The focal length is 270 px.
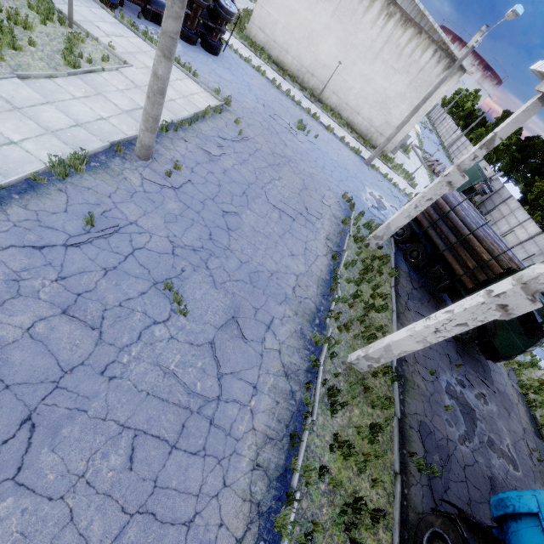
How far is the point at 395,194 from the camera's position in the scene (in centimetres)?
2122

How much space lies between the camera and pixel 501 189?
3478cm

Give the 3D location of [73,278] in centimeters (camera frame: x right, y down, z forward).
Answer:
(-428, 14, 586)

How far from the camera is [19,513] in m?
3.81

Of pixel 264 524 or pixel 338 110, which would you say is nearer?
pixel 264 524

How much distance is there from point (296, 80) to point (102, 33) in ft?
55.6

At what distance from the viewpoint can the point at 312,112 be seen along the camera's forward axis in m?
21.9

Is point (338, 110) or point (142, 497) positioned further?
point (338, 110)

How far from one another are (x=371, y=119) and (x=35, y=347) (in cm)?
2787

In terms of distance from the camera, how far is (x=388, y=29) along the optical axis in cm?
2050

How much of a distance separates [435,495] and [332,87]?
27.6 m

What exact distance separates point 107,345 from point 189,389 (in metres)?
1.89

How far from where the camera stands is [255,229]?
9961 millimetres

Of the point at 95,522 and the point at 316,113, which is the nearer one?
the point at 95,522

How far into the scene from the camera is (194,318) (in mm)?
6770

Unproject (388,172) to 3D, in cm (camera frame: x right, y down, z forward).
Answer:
(1022, -866, 2378)

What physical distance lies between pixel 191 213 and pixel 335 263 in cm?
611

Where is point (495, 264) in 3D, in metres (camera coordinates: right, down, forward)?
(9.63, -0.31, 11.70)

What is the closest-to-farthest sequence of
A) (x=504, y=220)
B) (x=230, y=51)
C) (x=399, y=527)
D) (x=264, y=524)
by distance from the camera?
(x=264, y=524) → (x=399, y=527) → (x=230, y=51) → (x=504, y=220)

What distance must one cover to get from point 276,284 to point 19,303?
6246mm

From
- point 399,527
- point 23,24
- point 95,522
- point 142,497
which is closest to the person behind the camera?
point 95,522

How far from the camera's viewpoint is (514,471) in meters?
9.98

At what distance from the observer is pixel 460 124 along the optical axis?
2603 inches
